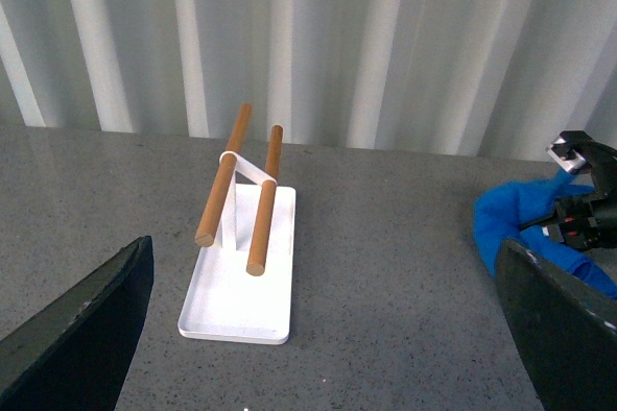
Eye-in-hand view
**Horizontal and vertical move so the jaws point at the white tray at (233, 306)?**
5.9 centimeters left and 26.6 centimeters down in the gripper's frame.

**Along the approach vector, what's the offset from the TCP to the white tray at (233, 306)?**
Roughly 21.9 centimeters.

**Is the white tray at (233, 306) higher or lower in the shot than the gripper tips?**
In the shot, the white tray at (233, 306) appears lower than the gripper tips.

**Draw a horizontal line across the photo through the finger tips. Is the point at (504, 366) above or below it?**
In the photo, the point at (504, 366) is below the finger tips.

